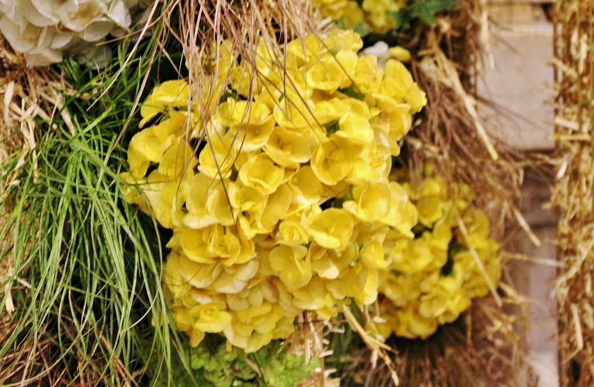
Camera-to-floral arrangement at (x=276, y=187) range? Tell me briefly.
0.696 metres, roughly.

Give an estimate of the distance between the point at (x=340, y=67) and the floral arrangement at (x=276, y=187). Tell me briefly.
approx 0.131 metres

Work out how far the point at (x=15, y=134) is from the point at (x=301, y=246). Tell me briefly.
Roughly 0.310 metres in a straight line.

